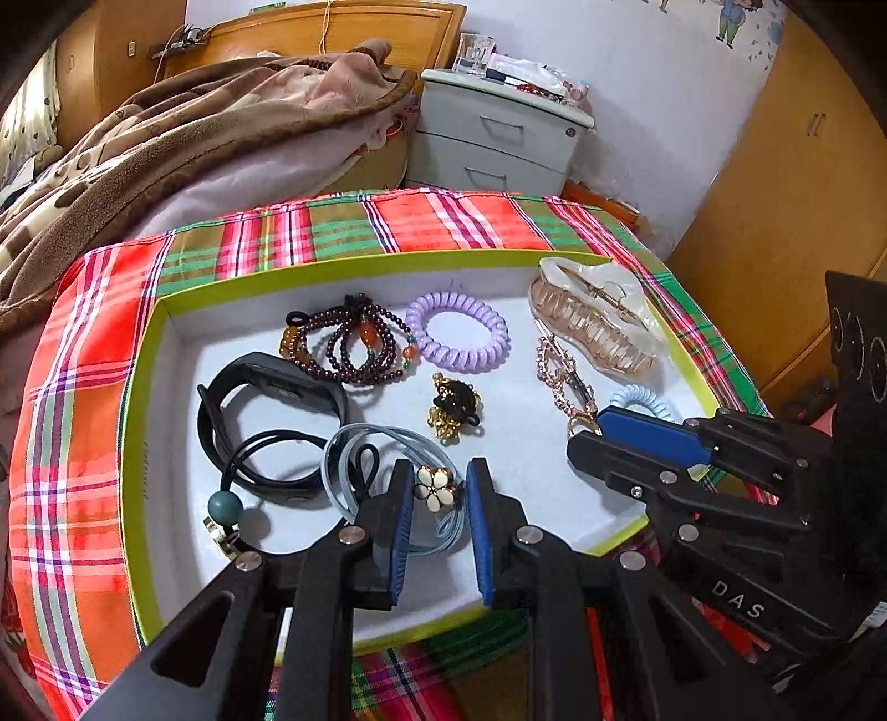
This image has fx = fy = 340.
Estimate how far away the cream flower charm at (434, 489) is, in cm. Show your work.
Real size ≈ 1.6 cm
Edge pixels: (432, 512), (437, 468)
Apparent size = √((437 − 432)² + (512 − 468)²) = 44 px
Depth = focal length × real size / apparent size = 340 × 1.6 / 44 = 12.4 cm
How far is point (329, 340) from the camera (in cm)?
14.6
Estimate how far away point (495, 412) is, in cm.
15.4
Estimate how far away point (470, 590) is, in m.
0.109
